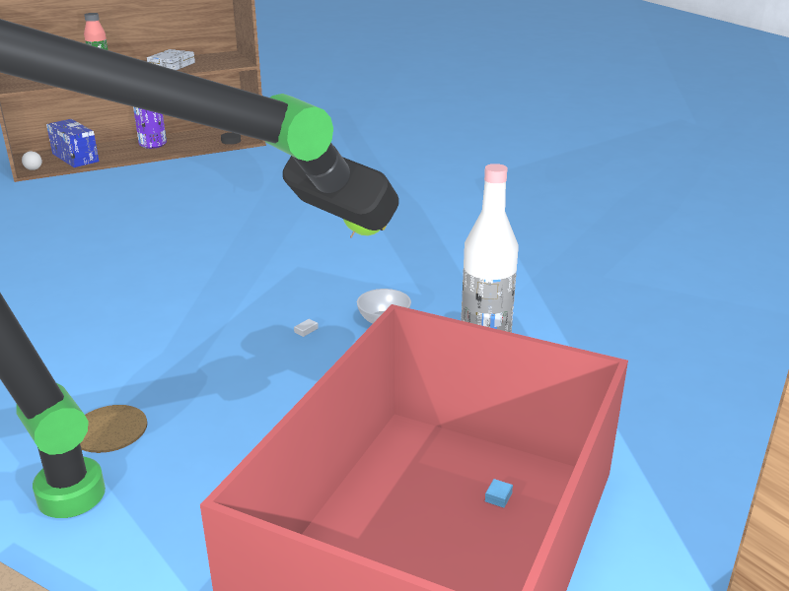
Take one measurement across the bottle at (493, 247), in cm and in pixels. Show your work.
Physical span ≈ 7.2 cm
Endpoints: (464, 245), (516, 249)
Span in pixels = √((516 − 464)² + (249 − 245)²) = 52 px
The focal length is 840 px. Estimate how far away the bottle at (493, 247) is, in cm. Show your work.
Depth = focal length × physical span ÷ span in pixels = 840 × 7.2 ÷ 52 = 116.3 cm
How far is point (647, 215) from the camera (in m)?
1.73
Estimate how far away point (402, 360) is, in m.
1.09
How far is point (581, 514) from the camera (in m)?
0.86
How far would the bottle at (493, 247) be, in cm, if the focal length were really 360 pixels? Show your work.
Depth = focal length × physical span ÷ span in pixels = 360 × 7.2 ÷ 52 = 49.8 cm
